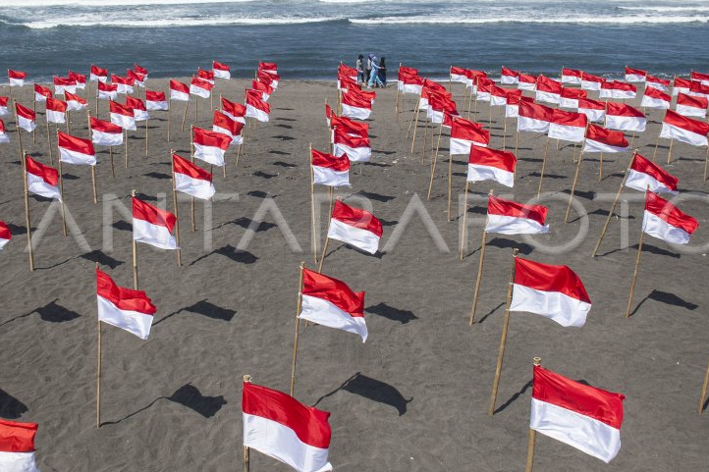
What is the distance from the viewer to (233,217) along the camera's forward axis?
1693 cm

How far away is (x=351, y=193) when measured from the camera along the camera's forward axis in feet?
60.5

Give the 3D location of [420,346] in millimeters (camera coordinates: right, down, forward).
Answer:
(1047, 1740, 11616)

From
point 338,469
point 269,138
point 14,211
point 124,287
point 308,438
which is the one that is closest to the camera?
point 308,438

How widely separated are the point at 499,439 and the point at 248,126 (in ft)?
58.8

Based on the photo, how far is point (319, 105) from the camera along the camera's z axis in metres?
28.7

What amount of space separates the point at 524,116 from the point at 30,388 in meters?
12.7

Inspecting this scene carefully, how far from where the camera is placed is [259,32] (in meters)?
52.8

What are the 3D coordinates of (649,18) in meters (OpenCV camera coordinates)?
(24.95, -18.43, 61.41)

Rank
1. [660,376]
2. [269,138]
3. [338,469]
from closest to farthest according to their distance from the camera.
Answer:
1. [338,469]
2. [660,376]
3. [269,138]

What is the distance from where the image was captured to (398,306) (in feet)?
42.3

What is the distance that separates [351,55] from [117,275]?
31852 mm

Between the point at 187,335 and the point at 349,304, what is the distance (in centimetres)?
370

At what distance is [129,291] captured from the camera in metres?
9.73

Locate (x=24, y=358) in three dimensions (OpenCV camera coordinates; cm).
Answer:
(-498, 185, 1134)

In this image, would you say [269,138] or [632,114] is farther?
[269,138]

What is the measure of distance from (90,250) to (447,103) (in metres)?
10.4

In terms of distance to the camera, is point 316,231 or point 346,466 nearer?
point 346,466

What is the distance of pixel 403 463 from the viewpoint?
9115mm

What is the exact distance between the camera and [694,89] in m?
23.2

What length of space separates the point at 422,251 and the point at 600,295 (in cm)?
370

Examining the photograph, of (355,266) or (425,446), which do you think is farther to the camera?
(355,266)

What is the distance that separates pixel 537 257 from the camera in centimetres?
1476
